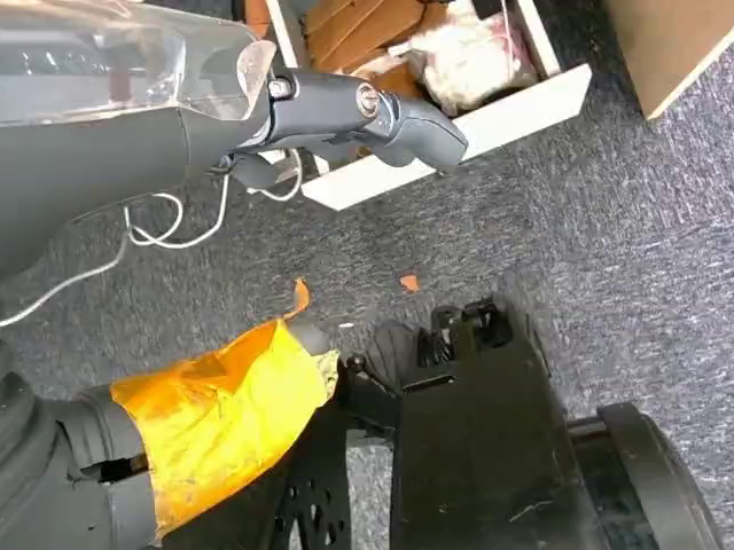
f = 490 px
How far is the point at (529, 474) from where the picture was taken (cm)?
23.8
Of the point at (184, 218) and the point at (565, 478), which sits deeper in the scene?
point at (184, 218)
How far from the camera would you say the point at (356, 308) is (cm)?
85.9
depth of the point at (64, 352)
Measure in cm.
106.1
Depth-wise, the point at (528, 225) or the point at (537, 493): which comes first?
point at (537, 493)
